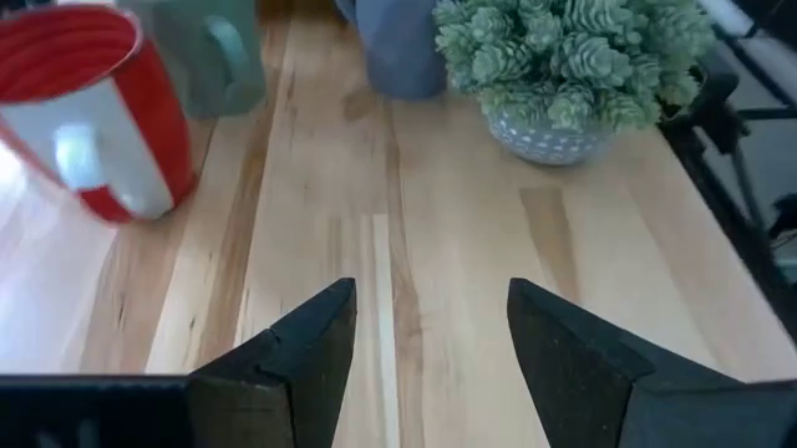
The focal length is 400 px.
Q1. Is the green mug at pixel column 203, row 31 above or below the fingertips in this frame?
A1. Above.

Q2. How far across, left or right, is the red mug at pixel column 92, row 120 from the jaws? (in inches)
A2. 6.1 inches left.

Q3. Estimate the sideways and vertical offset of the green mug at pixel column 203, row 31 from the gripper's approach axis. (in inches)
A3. 5.5 inches left and 3.4 inches up.

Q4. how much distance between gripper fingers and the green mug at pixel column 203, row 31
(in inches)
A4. 9.8 inches.

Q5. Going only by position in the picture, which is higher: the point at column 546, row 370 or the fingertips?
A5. The fingertips.

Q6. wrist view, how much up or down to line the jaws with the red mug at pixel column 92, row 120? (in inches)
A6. 1.5 inches up.

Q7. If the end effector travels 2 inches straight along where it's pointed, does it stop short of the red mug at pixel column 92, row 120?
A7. Yep.

